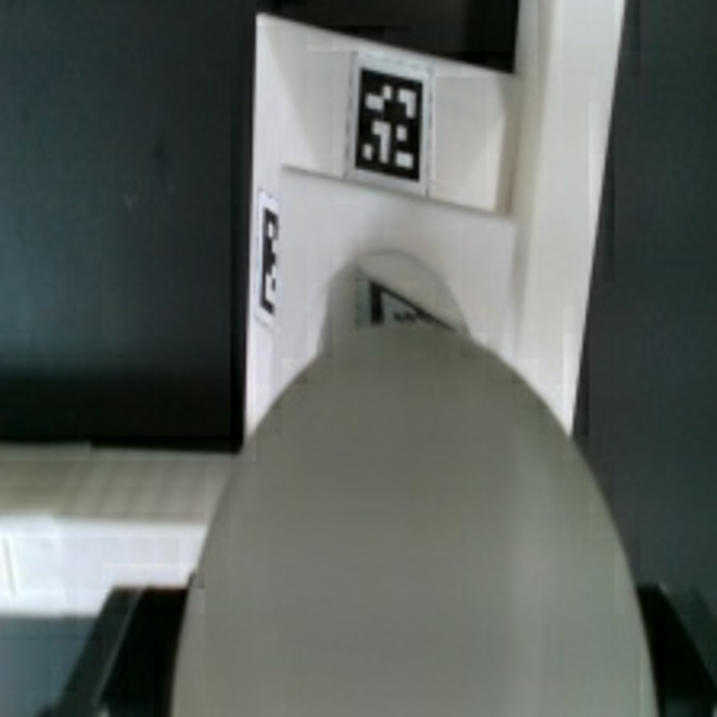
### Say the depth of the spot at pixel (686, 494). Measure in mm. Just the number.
213

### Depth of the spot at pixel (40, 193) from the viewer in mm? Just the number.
179

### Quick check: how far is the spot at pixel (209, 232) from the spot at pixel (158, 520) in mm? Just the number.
60

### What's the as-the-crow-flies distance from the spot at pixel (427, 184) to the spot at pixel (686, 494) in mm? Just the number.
140

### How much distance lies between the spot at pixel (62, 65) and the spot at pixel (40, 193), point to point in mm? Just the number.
27

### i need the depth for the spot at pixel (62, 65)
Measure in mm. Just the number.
171

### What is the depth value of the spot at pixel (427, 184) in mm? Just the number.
165

